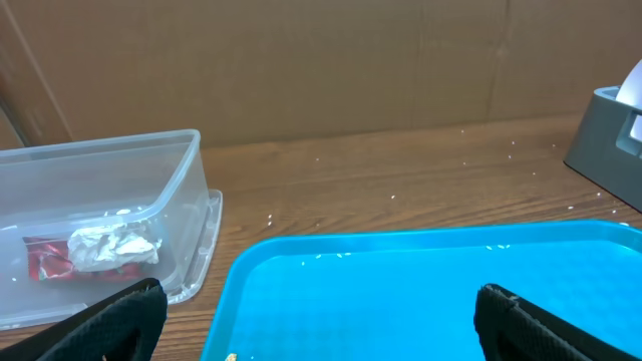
[request] Figure out whether the surface at (430, 148) or the surface at (31, 143) is nearer the camera.
[reply] the surface at (430, 148)
[request] Okay, how far behind the surface at (596, 301) does the surface at (533, 158) sit? No need to be exact.
[reply] 22 centimeters
[request] I want to know how far the surface at (251, 118) is from the camera. No need to be exact.
[reply] 60 centimeters
[request] Give the depth of the surface at (314, 285) relative to the camera. No need to be exact.
[reply] 31 centimeters
[request] How far is the surface at (50, 211) from me, looking through this camera? No need to be exact.
[reply] 43 centimeters
